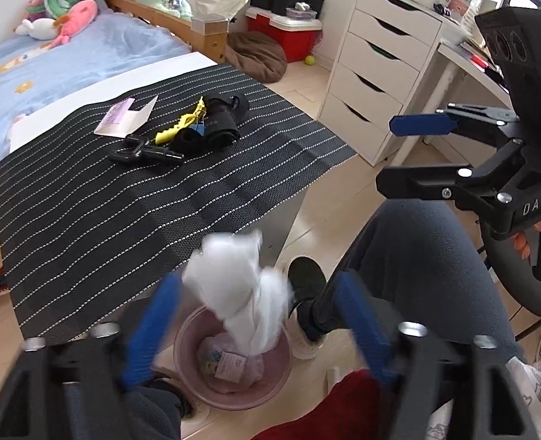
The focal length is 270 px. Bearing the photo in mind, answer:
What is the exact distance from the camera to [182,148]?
27.8 centimetres

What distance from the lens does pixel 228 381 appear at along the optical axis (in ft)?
1.746

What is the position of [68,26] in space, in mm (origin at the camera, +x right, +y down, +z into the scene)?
(-795, -758, 629)

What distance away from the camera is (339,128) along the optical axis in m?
1.125

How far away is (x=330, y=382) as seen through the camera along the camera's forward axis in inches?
23.37

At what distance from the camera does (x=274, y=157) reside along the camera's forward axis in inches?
12.13

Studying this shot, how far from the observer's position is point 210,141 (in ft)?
0.919

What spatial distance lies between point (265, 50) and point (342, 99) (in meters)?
0.613

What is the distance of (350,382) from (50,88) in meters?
0.850

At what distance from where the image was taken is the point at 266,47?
4.291 ft

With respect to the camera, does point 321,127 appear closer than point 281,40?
Yes

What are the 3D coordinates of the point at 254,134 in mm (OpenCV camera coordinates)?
(-19, -106, 324)

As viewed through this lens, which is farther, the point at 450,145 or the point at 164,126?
the point at 450,145

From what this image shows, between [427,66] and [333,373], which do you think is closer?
[333,373]

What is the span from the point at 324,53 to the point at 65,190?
5.770 ft

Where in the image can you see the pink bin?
(189, 349)

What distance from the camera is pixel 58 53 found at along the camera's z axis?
57.7 cm

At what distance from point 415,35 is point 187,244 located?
922 mm
